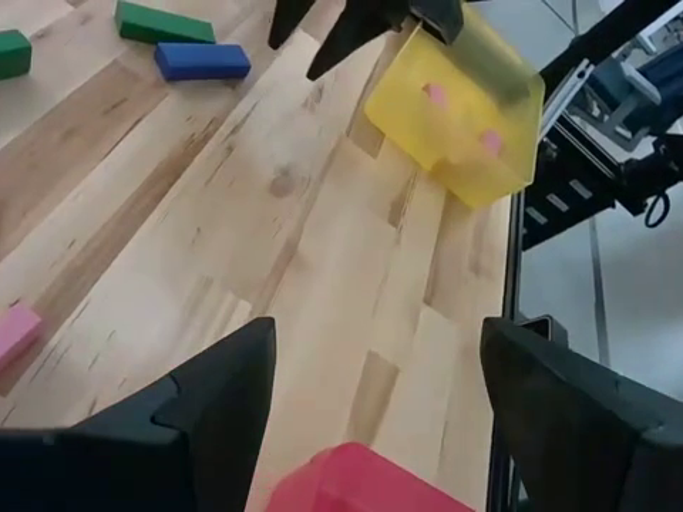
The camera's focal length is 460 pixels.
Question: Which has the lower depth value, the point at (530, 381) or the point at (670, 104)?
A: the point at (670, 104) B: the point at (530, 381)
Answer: B

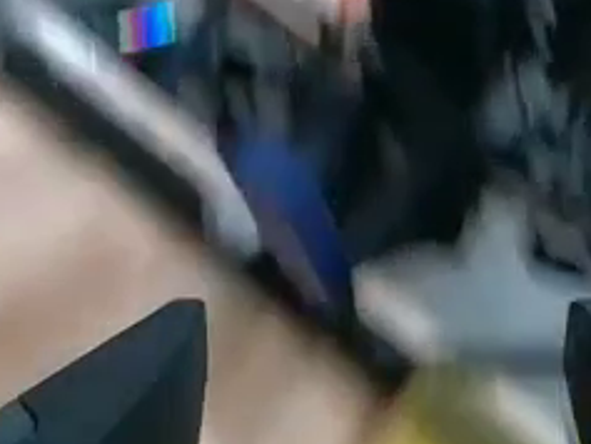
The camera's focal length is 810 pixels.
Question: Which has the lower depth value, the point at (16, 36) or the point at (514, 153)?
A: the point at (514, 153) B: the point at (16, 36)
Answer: A

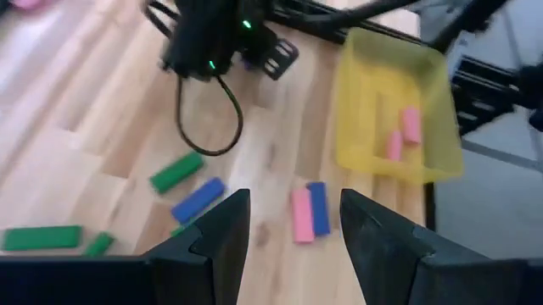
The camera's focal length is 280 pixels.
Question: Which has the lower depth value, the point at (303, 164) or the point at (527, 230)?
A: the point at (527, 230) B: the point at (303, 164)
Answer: B

